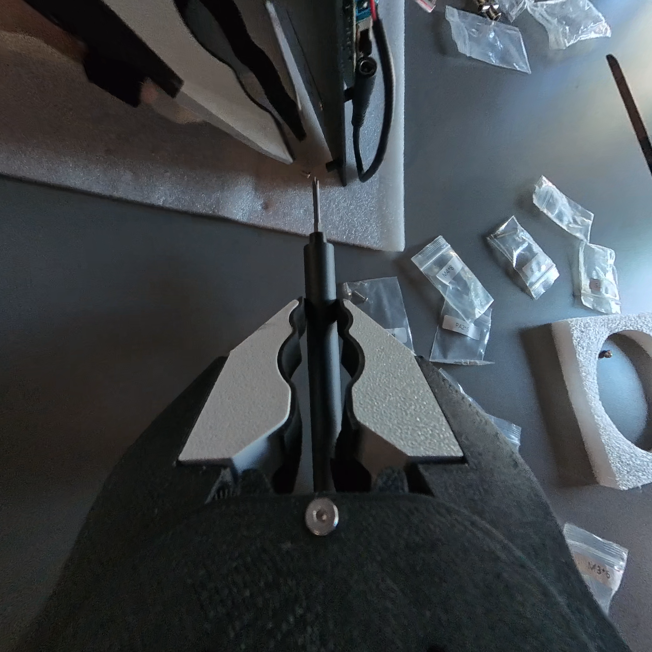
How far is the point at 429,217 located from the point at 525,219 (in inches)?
3.72

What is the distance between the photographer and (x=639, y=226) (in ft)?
0.884

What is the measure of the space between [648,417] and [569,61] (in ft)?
1.258

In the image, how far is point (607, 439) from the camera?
186mm

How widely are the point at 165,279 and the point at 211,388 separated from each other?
0.340 ft

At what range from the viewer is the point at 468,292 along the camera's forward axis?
0.201 meters

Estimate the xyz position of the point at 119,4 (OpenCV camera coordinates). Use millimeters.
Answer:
(-77, -119, 101)

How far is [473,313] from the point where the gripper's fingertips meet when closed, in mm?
116

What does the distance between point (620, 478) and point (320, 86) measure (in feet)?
1.013

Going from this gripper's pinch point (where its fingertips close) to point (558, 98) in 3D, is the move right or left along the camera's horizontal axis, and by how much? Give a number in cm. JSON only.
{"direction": "right", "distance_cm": 24.6}

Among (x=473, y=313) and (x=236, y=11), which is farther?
(x=473, y=313)

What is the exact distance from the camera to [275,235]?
0.585ft

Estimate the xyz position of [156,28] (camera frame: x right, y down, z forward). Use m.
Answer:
(-0.068, -0.119, 0.109)

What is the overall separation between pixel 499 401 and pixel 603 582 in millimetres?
112

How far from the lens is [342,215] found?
190 mm

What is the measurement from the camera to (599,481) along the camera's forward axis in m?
0.189

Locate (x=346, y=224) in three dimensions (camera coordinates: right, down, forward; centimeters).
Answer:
(1.4, -7.0, 18.9)

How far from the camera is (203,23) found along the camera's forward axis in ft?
0.460

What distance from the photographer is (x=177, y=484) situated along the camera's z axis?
0.059 meters

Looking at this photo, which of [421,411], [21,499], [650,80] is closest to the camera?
[421,411]

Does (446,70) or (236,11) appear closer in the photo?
(236,11)

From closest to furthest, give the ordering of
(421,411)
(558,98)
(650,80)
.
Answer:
(421,411), (558,98), (650,80)

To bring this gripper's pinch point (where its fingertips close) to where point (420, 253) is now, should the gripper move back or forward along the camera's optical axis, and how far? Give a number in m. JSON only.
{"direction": "forward", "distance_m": 0.046}

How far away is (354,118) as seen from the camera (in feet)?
0.547

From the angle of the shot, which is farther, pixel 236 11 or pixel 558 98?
pixel 558 98

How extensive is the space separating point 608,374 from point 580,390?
0.160 feet

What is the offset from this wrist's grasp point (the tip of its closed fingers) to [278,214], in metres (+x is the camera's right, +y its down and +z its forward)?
(-0.030, -0.060, 0.026)
